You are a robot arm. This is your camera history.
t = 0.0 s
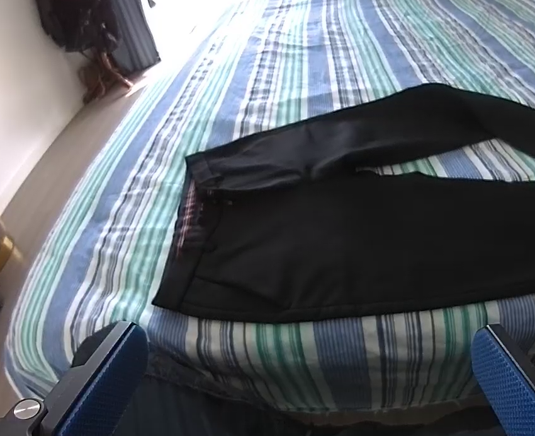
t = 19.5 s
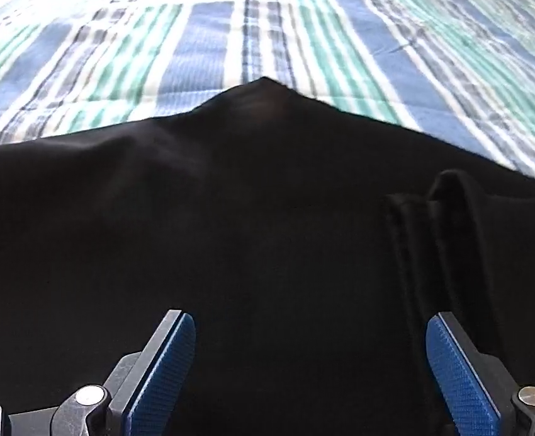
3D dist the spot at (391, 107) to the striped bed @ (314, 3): 28.3 cm
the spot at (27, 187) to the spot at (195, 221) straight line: 9.2 cm
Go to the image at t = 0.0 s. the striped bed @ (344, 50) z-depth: 100.0 cm
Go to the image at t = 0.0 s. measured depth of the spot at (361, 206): 51.0 cm
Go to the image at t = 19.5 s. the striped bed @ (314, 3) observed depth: 49.3 cm
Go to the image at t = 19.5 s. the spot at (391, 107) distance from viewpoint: 30.8 cm
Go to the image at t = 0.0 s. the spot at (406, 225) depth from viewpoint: 47.0 cm
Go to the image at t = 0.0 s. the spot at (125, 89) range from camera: 253.1 cm
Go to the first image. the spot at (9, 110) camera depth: 188.3 cm
